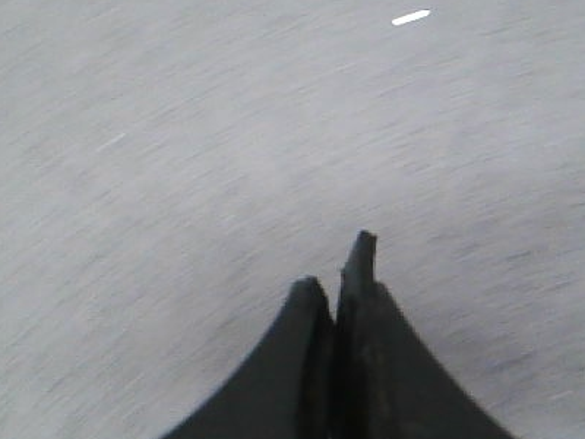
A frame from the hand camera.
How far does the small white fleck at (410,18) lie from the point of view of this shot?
about 40.6 cm
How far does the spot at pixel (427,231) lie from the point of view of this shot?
about 37.1 cm
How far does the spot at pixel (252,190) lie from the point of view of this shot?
about 39.0 cm
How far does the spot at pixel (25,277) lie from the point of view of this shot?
about 39.3 cm
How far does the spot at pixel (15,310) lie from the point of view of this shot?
about 38.8 cm
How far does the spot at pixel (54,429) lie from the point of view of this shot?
about 36.8 cm
